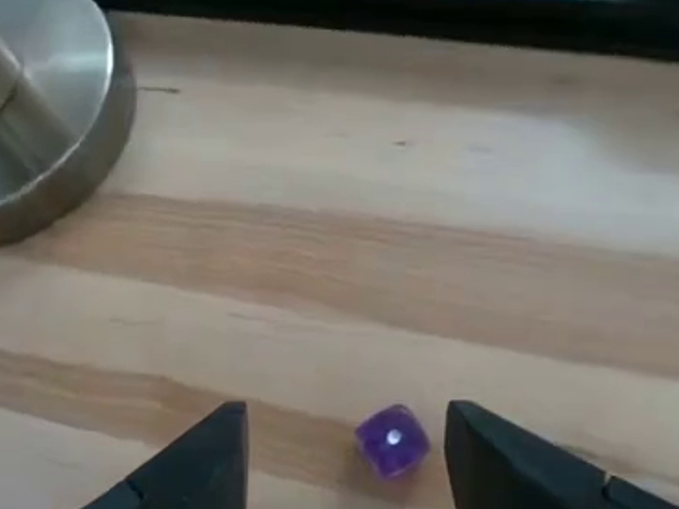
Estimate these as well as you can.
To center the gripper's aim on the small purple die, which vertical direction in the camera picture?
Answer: Move down in the image.
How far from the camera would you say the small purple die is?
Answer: About 0.144 meters.
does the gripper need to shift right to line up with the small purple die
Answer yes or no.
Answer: Yes
